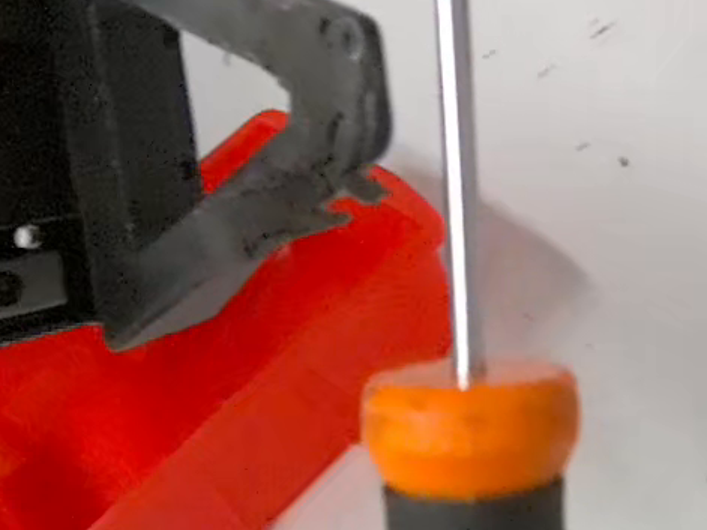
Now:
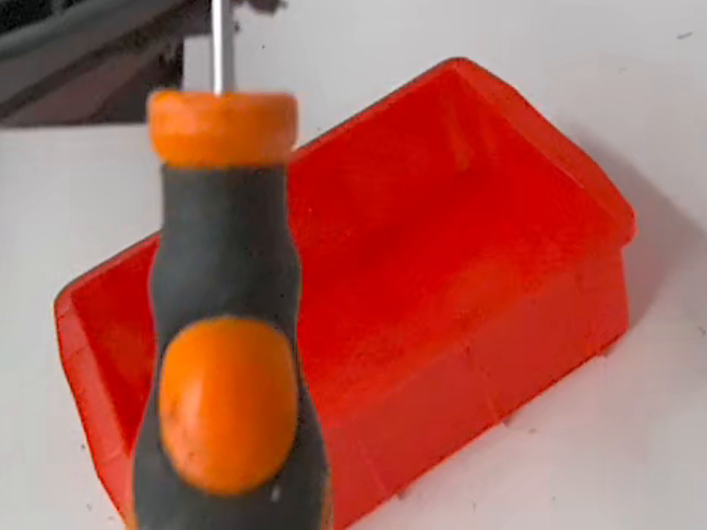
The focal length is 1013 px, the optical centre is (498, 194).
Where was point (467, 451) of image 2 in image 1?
[325, 478]
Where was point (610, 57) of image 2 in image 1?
[423, 87]
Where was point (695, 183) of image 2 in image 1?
[512, 186]
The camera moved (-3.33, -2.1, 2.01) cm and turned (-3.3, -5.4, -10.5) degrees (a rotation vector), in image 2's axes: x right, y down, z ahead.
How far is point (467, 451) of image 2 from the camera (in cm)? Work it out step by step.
Same point in image 1: (325, 478)
Lens distortion: small, but non-square pixels can throw off triangulation
Depth ~ 37.8 cm
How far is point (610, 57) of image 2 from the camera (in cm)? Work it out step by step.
Same point in image 1: (423, 87)
Lens distortion: small, but non-square pixels can throw off triangulation
Depth ~ 51.9 cm
